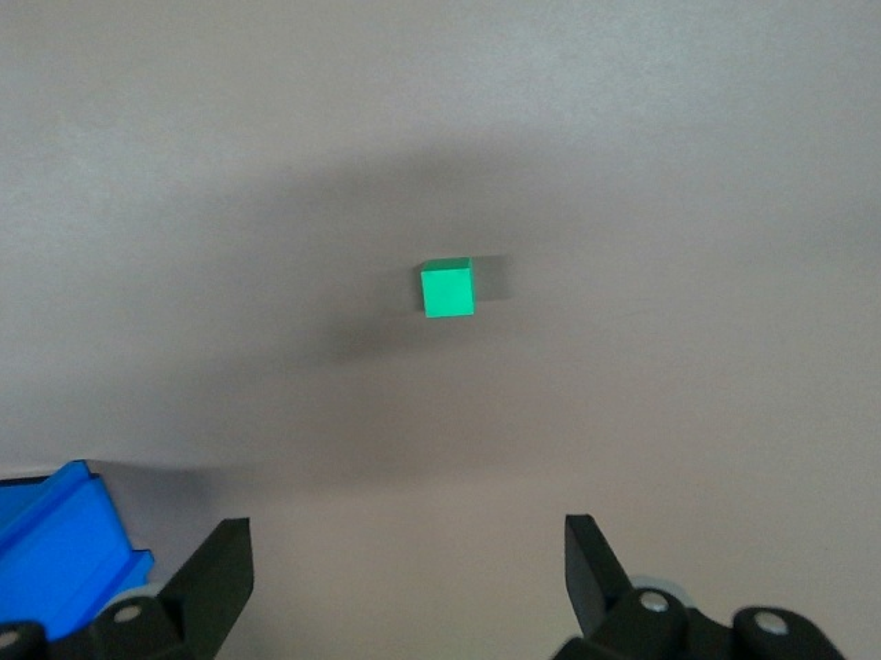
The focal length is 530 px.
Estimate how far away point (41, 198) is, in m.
0.42
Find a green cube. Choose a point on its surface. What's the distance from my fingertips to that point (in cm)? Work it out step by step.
Where the fingertips would meet: at (408, 525), depth ≈ 16.4 cm
Green cube: at (448, 278), depth ≈ 38.2 cm
Forward = object depth − fingertip depth = 38.2 − 16.4 = 21.8 cm
Right of the fingertips ≈ 1.4 cm
Down from the fingertips ≈ -9.8 cm
Distance = √(forward² + right² + down²) = √(21.8² + 1.4² + (-9.8)²) = 23.9 cm
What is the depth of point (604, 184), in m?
0.38
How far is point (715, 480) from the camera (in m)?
0.46
